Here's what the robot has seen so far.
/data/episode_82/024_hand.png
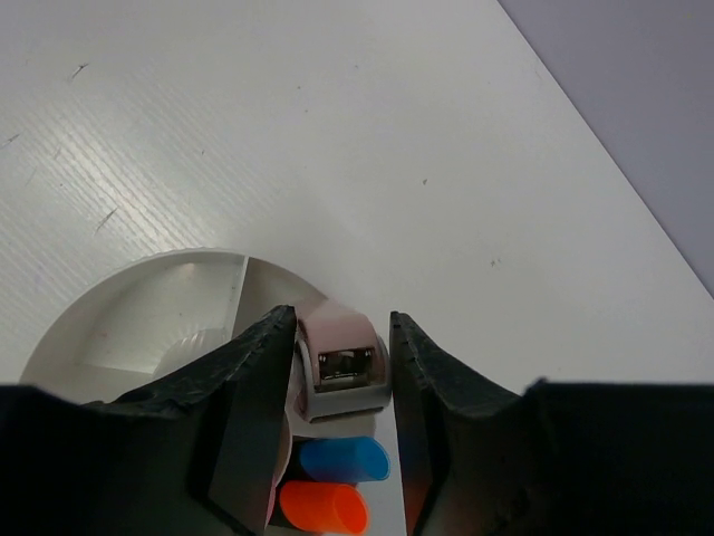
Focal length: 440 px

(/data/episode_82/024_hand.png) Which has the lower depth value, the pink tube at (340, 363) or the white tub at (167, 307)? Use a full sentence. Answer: Between the pink tube at (340, 363) and the white tub at (167, 307), the one that comes first in depth is the pink tube.
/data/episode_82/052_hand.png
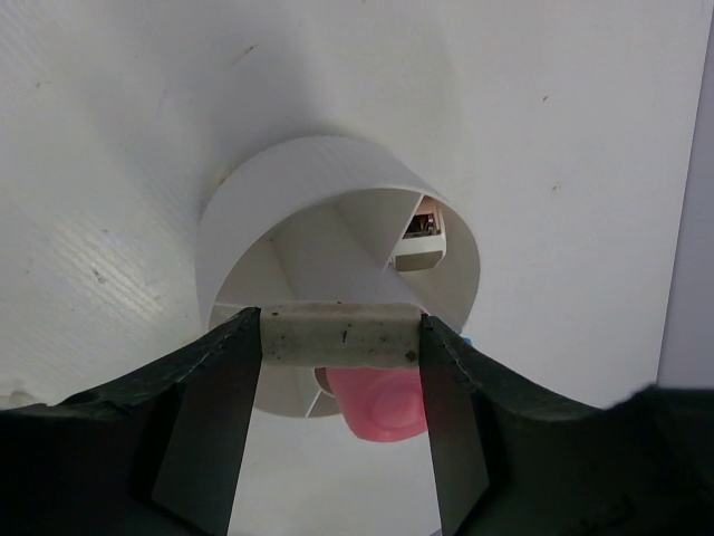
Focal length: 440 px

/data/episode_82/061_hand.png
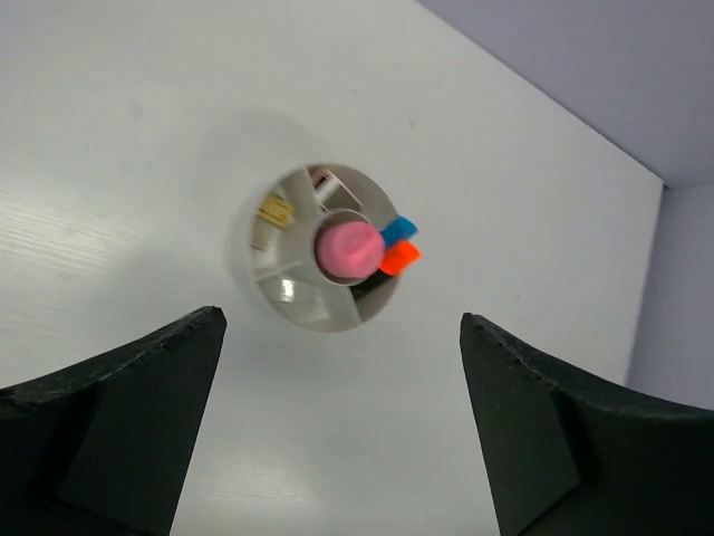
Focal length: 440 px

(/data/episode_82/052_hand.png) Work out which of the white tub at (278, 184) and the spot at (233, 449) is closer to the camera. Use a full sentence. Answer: In the comparison between the white tub at (278, 184) and the spot at (233, 449), the closer to the camera is the spot at (233, 449).
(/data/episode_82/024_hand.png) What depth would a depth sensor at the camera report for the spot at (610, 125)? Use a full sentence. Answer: From the lens, the spot at (610, 125) is about 34.3 centimetres away.
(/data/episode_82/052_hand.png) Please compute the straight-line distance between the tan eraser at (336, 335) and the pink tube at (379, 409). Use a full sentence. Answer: The real-world distance between the tan eraser at (336, 335) and the pink tube at (379, 409) is approximately 4.6 centimetres.
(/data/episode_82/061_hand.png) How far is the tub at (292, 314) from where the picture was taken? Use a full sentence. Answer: Along the camera's viewing axis, the tub at (292, 314) is 42.2 centimetres out.
